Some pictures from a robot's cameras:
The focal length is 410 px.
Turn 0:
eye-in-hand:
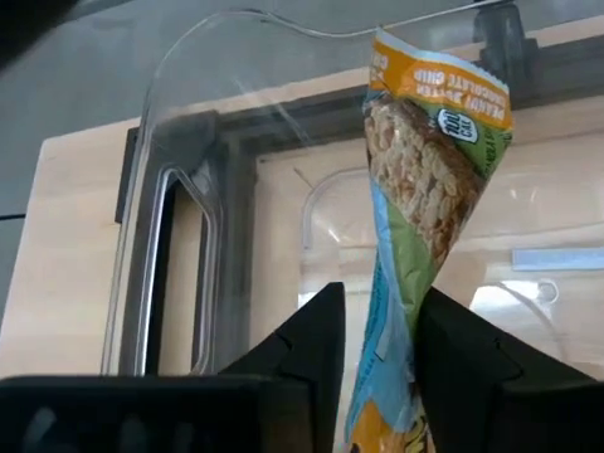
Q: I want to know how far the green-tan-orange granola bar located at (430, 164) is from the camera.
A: about 3.2 in
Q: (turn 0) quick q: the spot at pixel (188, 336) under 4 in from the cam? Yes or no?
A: no
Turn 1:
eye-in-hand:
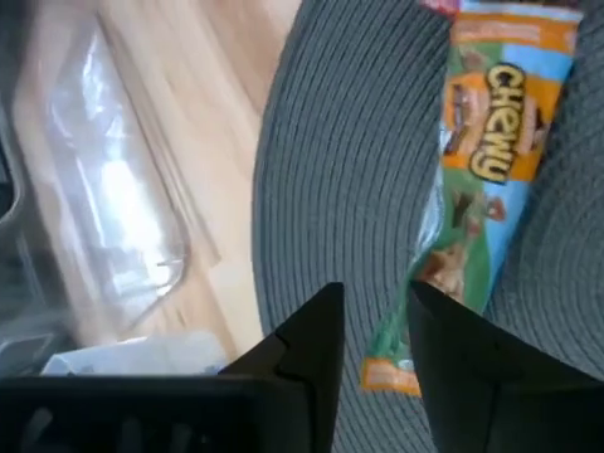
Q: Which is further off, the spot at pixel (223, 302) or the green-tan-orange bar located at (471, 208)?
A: the spot at pixel (223, 302)
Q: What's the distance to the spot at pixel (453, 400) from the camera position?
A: about 2.8 in
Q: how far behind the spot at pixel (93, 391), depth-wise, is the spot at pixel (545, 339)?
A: about 3.7 in
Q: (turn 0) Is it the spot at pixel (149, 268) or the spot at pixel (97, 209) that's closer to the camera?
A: the spot at pixel (149, 268)
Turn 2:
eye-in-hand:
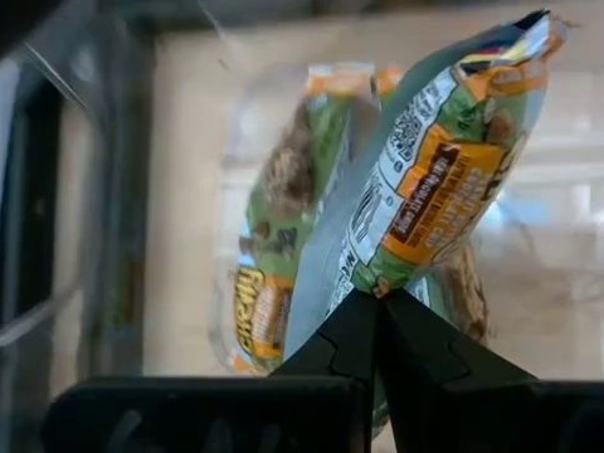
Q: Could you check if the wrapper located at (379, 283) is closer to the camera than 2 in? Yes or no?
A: no
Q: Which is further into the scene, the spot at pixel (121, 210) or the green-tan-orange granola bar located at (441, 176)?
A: the spot at pixel (121, 210)
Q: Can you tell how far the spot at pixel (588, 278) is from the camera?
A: about 5.9 in
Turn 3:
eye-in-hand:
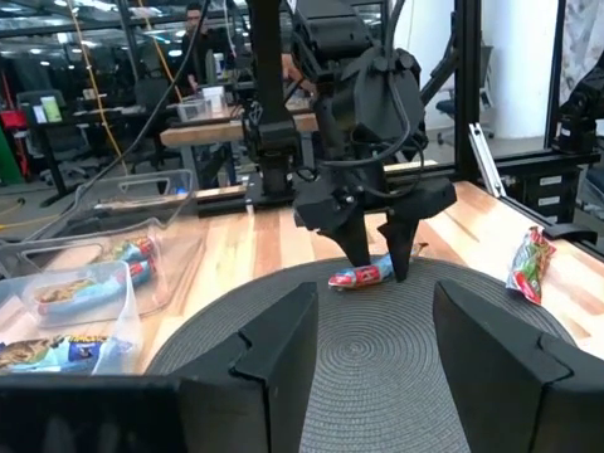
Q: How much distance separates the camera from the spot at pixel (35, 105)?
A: about 134.6 in
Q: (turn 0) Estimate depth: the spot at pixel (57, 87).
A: about 63.6 in
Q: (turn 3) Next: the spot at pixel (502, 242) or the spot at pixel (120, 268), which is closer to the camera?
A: the spot at pixel (120, 268)
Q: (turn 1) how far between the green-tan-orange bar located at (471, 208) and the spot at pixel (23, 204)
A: about 19.8 in
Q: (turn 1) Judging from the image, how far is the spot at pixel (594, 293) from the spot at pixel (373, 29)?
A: about 5.1 in
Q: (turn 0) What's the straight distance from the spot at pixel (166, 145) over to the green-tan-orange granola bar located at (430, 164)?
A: about 7.8 in
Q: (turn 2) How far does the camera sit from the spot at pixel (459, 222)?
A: about 3.2 in
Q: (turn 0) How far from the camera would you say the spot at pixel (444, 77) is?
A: about 3.3 in
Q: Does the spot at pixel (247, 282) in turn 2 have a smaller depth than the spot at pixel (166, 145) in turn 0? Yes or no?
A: yes
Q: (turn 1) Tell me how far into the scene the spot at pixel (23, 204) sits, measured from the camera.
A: about 18.8 in
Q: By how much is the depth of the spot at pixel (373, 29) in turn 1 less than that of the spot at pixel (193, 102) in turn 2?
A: 1.6 in
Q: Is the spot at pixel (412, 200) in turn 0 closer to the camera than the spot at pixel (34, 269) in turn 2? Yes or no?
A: yes
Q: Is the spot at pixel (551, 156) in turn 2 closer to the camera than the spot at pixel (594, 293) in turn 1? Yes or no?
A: no
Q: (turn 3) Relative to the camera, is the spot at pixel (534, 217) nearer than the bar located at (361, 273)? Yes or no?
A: no
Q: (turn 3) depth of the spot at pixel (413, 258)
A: about 19.6 in
